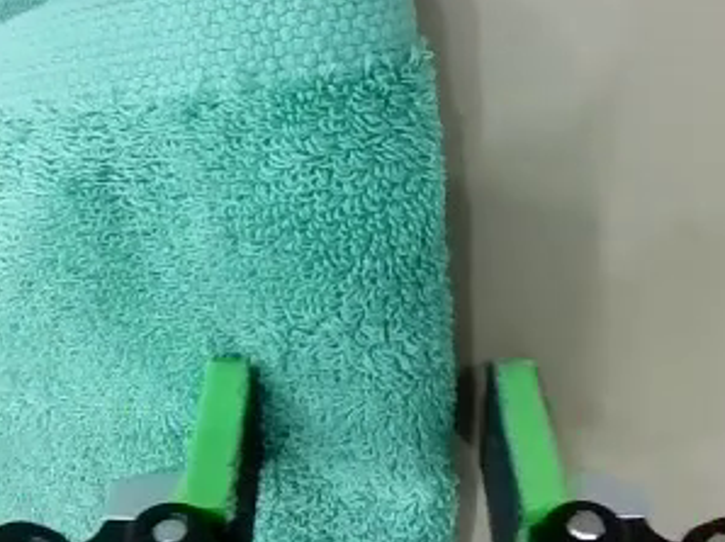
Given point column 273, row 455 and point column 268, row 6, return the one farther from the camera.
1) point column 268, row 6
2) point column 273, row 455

2)

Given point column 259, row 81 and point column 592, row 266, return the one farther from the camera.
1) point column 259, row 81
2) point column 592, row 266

2)

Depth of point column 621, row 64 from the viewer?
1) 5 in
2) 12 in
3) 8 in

1)

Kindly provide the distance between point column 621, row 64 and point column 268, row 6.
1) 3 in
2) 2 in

2)

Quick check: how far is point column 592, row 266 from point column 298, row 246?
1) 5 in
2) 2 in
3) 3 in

2)

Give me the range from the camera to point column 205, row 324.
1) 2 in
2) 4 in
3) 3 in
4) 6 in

4)

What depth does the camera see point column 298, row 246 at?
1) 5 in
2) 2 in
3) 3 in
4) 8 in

1)

